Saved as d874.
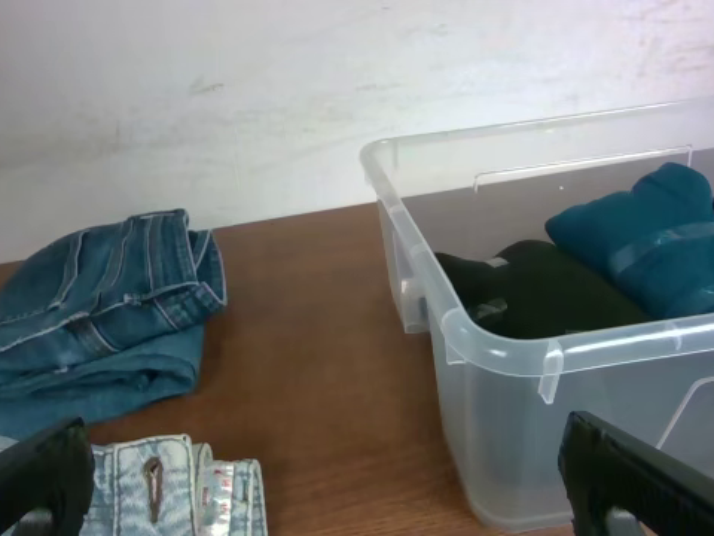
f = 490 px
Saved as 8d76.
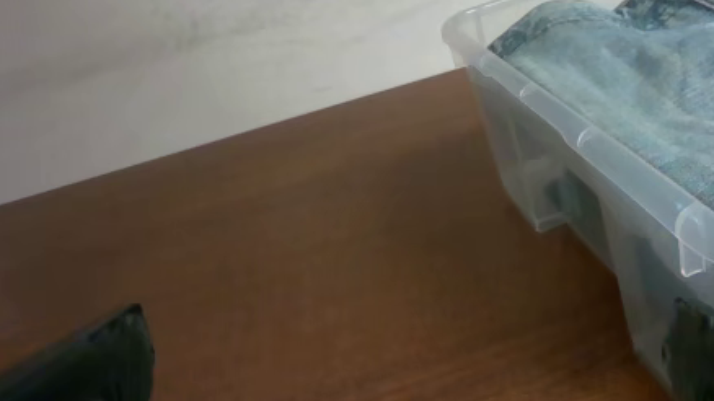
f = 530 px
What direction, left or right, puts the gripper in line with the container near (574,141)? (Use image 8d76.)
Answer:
right
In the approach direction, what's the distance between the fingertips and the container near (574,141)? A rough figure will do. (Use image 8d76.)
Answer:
12 cm
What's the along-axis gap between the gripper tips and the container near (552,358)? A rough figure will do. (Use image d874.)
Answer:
6 cm
